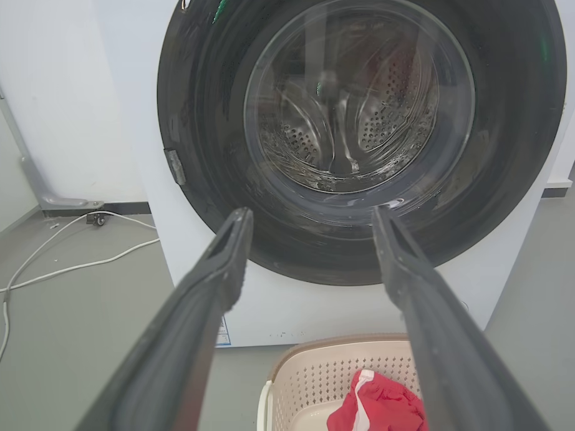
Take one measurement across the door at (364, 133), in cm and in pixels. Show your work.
Real size: about 49.1 cm
Endpoints: (161, 133), (555, 133)
Size in the image = 555 - 161 = 394 px
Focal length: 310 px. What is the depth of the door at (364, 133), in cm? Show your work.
Distance = focal length * real size / size in the image = 310 * 49.1 / 394 = 38.6 cm
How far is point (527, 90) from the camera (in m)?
0.36
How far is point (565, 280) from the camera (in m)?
0.81
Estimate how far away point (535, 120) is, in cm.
37.5
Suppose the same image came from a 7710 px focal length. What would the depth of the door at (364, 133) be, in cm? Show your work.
Distance = focal length * real size / size in the image = 7710 * 49.1 / 394 = 960.8 cm
